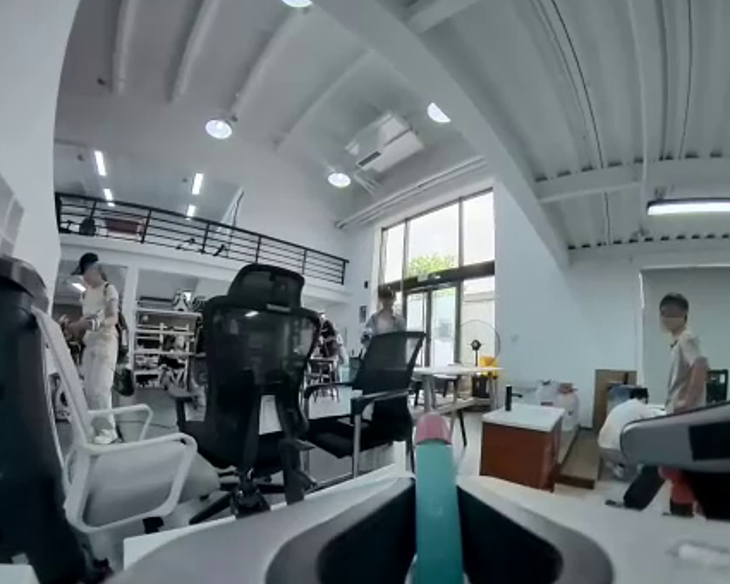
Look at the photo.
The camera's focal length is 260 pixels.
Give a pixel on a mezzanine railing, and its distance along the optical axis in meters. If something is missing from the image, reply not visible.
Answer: (194, 227), 5.46 m
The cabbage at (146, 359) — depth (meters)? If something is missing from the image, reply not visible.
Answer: not visible
